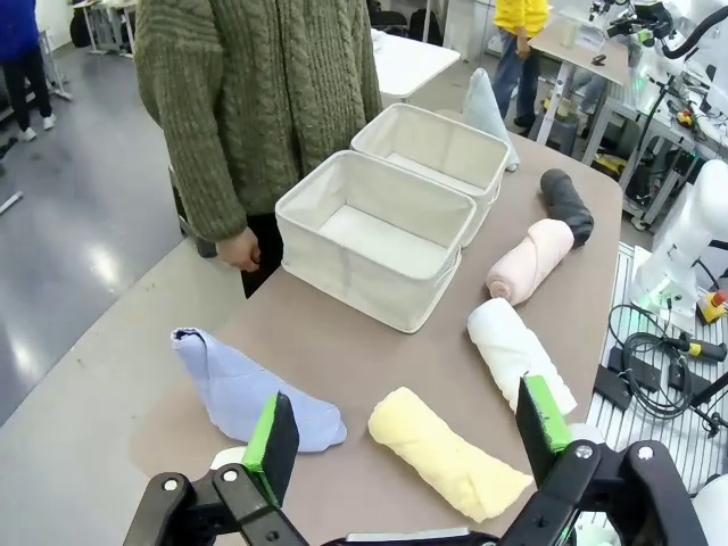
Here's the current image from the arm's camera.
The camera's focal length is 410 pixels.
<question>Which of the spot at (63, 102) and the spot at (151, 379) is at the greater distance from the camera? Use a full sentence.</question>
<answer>Depth comparison of the spot at (63, 102) and the spot at (151, 379): the farther is the spot at (63, 102).</answer>
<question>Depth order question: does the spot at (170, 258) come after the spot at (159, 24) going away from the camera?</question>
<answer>Yes.</answer>
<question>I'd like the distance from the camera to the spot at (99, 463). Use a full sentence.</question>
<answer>The range from the camera to the spot at (99, 463) is 1.24 metres.</answer>
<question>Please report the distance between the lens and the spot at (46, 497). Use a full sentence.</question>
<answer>The distance between the lens and the spot at (46, 497) is 1.11 metres.</answer>
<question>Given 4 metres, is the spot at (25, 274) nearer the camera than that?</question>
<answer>Yes.</answer>
